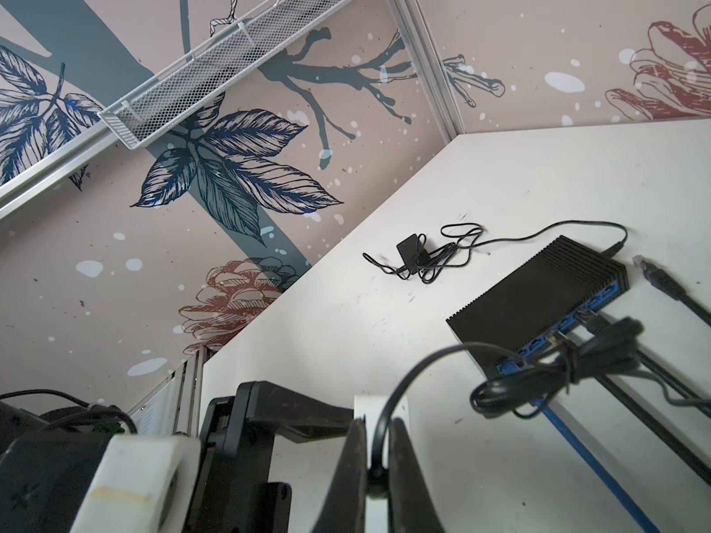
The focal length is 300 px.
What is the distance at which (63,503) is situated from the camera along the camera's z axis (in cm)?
8.8

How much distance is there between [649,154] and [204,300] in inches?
29.18

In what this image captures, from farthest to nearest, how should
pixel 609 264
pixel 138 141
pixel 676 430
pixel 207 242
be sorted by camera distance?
pixel 207 242 > pixel 138 141 > pixel 609 264 > pixel 676 430

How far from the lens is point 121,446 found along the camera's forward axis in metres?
0.096

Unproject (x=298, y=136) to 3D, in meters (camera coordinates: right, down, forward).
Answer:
(-0.112, -0.247, 0.611)

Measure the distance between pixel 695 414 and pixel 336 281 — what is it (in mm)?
435

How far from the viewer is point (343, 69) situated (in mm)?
605

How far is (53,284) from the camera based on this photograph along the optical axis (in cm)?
54.3

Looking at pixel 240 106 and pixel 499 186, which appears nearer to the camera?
pixel 499 186

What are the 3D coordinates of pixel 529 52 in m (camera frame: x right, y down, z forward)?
(0.289, -0.333, 0.470)

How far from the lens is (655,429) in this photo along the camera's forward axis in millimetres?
170

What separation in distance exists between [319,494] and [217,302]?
46.2 centimetres

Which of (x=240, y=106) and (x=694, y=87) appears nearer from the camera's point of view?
(x=694, y=87)

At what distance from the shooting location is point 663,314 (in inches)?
8.31

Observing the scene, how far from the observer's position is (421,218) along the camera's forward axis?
512 mm

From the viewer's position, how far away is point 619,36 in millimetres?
363

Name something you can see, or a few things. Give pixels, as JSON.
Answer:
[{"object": "thin cord", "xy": [419, 369]}]

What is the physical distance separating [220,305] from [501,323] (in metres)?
0.568
